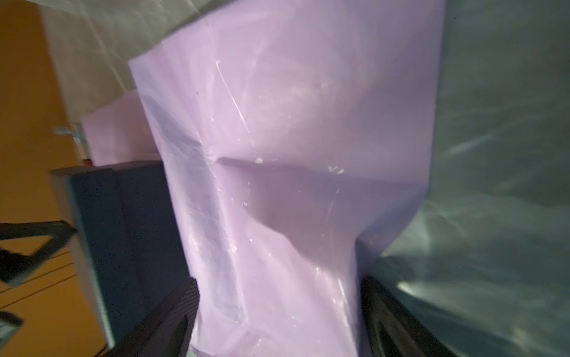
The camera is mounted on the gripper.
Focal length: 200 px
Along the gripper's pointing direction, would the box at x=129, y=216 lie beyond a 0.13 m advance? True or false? False
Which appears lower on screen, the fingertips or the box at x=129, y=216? The fingertips
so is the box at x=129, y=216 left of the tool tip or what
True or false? True
